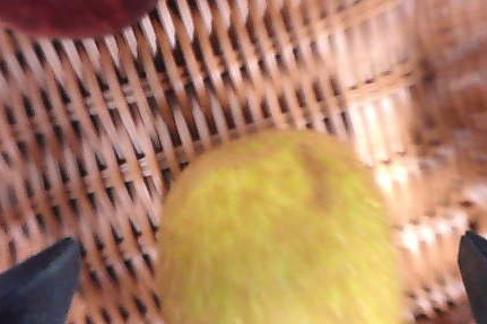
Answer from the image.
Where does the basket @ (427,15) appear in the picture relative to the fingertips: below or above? In the picture, the basket @ (427,15) is above the fingertips.
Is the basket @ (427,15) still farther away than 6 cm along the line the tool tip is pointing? No
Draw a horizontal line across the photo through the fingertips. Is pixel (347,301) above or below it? In the photo, pixel (347,301) is below the fingertips.
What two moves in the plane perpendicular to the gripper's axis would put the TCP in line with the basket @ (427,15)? Move 0.040 m right and 0.051 m up.
